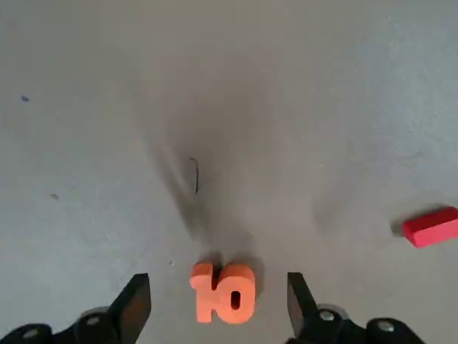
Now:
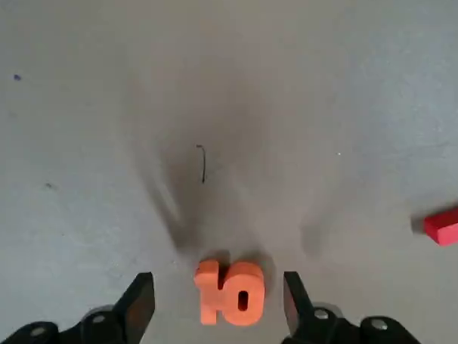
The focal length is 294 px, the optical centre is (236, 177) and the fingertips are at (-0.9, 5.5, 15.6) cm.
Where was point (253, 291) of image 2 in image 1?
[245, 291]
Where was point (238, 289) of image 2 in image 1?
[230, 289]
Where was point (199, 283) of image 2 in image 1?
[194, 284]
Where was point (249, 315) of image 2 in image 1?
[241, 314]
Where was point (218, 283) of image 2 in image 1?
[212, 284]
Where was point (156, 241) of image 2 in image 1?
[155, 245]
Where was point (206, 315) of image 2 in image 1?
[202, 314]
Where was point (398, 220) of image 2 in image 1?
[379, 224]
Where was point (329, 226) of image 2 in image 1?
[317, 229]
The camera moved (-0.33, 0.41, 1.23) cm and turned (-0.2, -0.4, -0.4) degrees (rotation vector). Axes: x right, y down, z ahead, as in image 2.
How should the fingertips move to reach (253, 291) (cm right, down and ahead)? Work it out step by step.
Same point in image 1: (245, 291)
Lens distortion: small
With the camera's turn undone = (245, 291) rotated by (0.2, 0.4, 0.4) degrees = (246, 290)
Disparity in x = 246 - 253 = -7 px, too small to triangulate
Estimated depth ≈ 16.3 cm
Right of the camera = (x - centre x) * depth / focal length = (253 - 236) * 16.3 / 294 = 0.9 cm
Down from the camera = (y - centre y) * depth / focal length = (291 - 177) * 16.3 / 294 = 6.3 cm
Offset = (right, down, depth) - fingertips = (0.9, 6.3, 16.3) - (-0.9, 5.5, 15.6) = (1.8, 0.8, 0.7) cm
Between the fingers? maybe
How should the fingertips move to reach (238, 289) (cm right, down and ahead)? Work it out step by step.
Same point in image 1: (230, 289)
Lens distortion: small
With the camera's turn undone = (230, 289) rotated by (0.2, 0.4, 0.4) degrees = (231, 288)
Disparity in x = 231 - 238 = -7 px, too small to triangulate
Estimated depth ≈ 16.3 cm
Right of the camera = (x - centre x) * depth / focal length = (238 - 236) * 16.3 / 294 = 0.1 cm
Down from the camera = (y - centre y) * depth / focal length = (289 - 177) * 16.3 / 294 = 6.2 cm
Offset = (right, down, depth) - fingertips = (0.1, 6.2, 16.3) - (-0.9, 5.5, 15.6) = (1.0, 0.7, 0.7) cm
Between the fingers? maybe
